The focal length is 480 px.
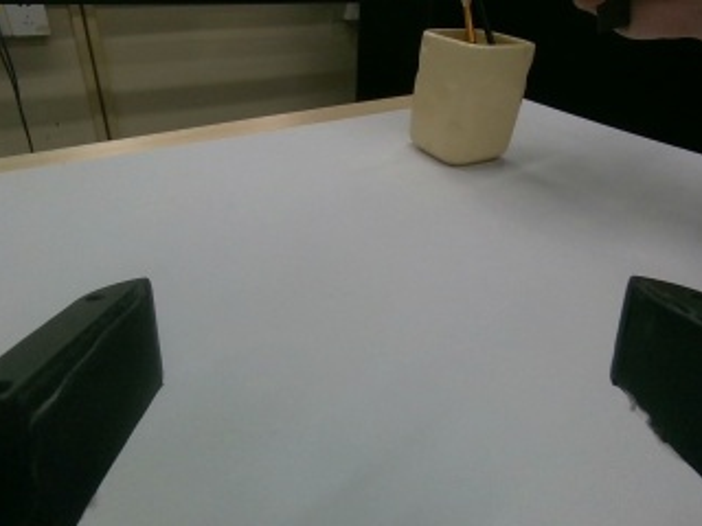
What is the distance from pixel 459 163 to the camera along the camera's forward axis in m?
0.460

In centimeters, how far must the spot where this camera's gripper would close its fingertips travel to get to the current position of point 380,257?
21.0

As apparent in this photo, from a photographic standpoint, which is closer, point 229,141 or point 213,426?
point 213,426

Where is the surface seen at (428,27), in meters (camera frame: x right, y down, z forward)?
(0.194, -0.590, 1.191)

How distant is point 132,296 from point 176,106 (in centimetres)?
165.8

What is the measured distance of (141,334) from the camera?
0.267 feet

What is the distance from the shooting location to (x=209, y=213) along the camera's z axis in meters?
0.353

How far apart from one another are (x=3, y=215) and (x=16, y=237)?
35mm

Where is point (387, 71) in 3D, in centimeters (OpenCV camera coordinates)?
(10.3, -55.3, 137.3)

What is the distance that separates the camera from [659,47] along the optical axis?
0.785 metres

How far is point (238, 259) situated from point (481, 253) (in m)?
0.168

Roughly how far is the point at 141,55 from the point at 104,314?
159.9 cm

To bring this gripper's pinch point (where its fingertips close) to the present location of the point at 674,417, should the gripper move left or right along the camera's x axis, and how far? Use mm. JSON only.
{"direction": "right", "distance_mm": 46}

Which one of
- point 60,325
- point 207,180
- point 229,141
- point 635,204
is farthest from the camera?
point 229,141

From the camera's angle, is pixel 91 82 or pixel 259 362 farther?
pixel 91 82

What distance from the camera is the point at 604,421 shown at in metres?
0.224

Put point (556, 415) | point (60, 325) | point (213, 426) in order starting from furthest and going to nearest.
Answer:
point (556, 415) > point (213, 426) > point (60, 325)

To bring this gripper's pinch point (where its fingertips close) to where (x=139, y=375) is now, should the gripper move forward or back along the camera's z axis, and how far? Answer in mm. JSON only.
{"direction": "back", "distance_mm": 33}

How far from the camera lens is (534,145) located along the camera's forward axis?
53.2cm

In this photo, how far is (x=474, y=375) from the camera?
24.1cm

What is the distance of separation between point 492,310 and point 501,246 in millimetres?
78

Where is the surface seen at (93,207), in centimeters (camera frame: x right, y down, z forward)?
(-19.2, -4.2, 34.9)

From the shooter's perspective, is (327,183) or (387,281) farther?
(327,183)

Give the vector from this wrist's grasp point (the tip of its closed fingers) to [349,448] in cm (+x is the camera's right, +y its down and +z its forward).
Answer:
(-0.7, 7.1, 8.7)

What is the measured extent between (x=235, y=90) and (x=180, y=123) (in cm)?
22.4

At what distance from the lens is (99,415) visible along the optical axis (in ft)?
0.229

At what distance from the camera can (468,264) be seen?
1.066 feet
